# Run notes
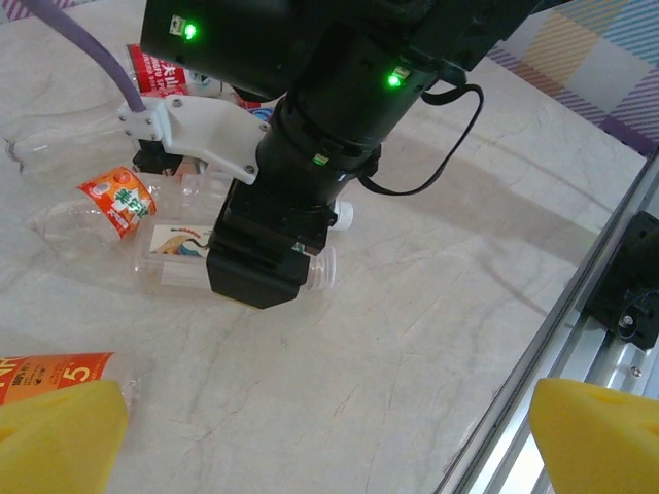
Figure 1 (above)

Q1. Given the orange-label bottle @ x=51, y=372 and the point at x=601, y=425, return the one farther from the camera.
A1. The orange-label bottle @ x=51, y=372

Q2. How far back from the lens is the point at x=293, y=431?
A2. 309mm

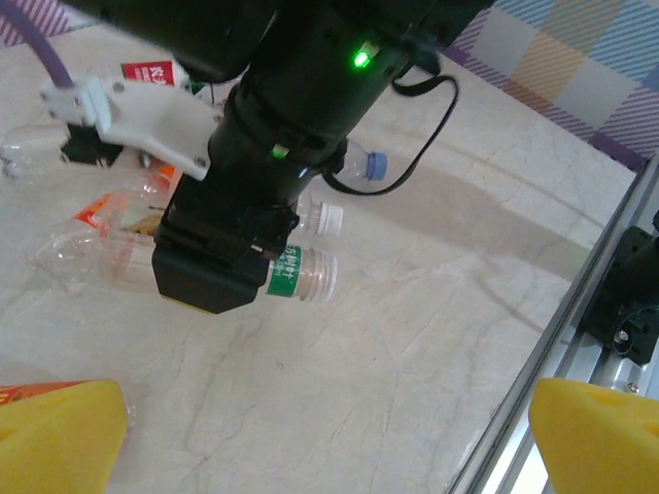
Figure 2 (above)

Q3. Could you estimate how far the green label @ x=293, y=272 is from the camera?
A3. 303mm

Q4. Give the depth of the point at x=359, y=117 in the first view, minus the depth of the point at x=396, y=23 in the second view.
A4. 51mm

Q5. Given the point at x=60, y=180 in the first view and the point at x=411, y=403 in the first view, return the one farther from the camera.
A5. The point at x=60, y=180 in the first view

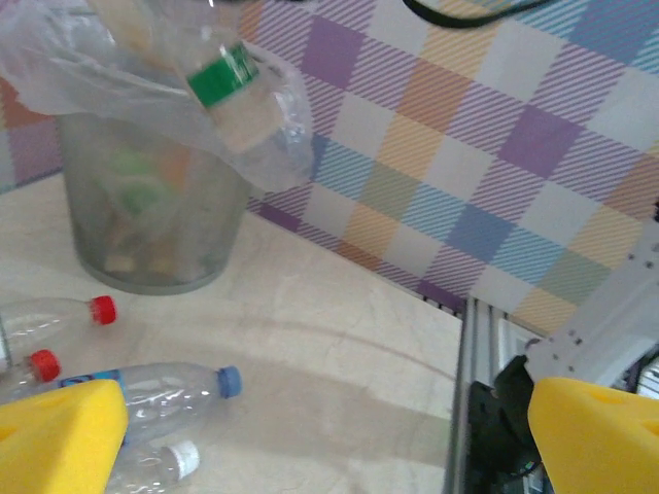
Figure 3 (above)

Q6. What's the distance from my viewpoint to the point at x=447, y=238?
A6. 724mm

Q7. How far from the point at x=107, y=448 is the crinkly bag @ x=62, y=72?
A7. 356mm

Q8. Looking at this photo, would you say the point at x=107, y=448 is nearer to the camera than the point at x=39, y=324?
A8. Yes

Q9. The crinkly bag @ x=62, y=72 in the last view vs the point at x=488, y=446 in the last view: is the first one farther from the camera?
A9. No

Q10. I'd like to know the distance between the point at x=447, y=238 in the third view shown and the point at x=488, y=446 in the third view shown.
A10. 359mm

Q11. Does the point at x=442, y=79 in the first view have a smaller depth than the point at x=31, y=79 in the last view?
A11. Yes

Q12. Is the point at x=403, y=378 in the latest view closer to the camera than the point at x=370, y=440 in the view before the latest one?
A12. No

